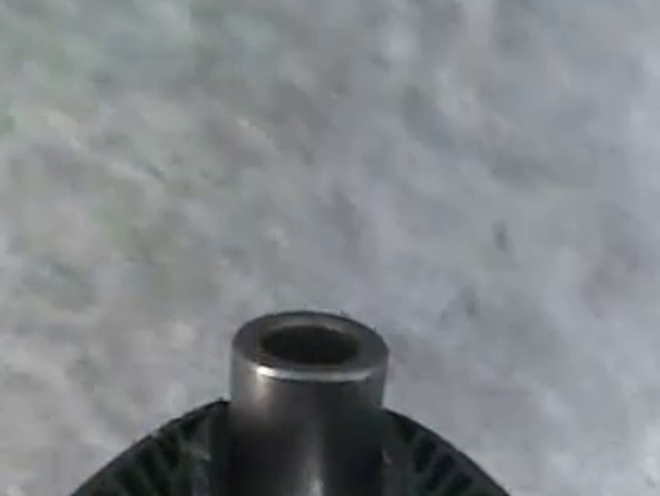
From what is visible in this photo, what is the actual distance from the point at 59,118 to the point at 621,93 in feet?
0.254

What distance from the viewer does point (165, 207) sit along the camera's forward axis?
0.134m

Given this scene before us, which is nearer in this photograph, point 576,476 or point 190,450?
point 190,450

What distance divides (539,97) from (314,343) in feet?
0.152

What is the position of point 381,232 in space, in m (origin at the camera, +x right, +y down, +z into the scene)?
(0.007, -0.002, 0.135)

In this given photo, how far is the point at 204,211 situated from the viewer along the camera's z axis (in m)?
0.134

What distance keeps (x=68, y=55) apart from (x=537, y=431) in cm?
8.6

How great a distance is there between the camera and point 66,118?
13.3 cm

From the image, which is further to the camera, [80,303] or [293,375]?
[80,303]

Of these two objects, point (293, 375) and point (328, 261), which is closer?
point (293, 375)

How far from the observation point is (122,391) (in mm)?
140

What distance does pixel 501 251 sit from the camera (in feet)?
0.443

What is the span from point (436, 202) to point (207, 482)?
0.050m

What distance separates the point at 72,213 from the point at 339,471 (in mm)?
54

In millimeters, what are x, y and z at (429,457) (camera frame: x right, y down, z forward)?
(12, 26, 115)

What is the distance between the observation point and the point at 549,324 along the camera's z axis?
138 mm

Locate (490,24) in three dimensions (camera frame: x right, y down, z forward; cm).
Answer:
(2.2, -3.0, 12.8)

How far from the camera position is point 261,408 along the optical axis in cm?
11.0

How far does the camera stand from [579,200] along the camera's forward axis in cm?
13.3

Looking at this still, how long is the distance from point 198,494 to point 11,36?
0.219 ft

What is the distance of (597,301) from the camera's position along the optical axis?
137mm
